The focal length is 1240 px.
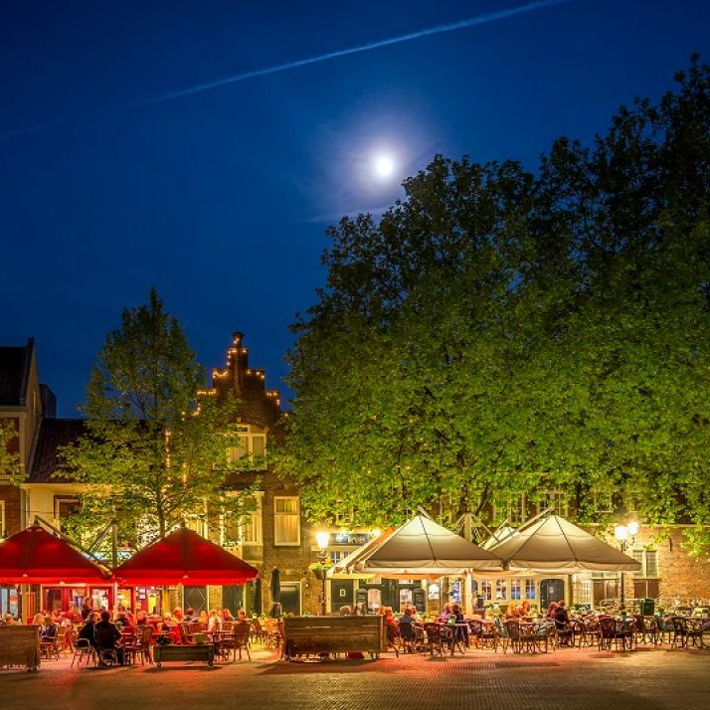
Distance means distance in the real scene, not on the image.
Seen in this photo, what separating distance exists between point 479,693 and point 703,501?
57.3 ft

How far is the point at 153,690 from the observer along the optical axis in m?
22.5

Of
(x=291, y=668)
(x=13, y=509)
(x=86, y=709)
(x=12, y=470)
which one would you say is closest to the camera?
(x=86, y=709)

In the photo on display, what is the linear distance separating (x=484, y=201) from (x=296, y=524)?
692 inches

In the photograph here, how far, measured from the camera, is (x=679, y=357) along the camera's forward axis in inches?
1342

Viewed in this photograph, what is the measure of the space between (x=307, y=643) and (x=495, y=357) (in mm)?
11562

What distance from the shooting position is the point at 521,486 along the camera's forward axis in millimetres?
36477

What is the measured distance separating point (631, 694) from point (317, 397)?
21.4 m

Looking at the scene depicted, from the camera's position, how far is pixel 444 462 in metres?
37.0

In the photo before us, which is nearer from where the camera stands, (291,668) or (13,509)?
(291,668)

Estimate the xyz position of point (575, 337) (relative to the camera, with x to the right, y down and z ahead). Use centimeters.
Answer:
(630, -50, 3567)

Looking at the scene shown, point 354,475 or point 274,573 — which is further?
point 274,573

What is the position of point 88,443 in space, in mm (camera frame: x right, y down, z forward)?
(-8674, 2870, 40500)

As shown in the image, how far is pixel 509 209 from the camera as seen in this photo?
39019 millimetres

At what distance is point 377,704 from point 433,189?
22.8m

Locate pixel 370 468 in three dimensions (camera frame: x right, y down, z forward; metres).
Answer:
(0.47, 3.45, 37.70)

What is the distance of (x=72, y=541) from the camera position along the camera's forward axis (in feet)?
114

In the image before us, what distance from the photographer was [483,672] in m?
25.1

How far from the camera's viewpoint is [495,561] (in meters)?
29.8

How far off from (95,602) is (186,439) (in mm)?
14043

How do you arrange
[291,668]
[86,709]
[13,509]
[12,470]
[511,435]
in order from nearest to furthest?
[86,709] → [291,668] → [511,435] → [12,470] → [13,509]

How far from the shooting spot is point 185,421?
1630 inches

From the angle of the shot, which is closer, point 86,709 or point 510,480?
point 86,709
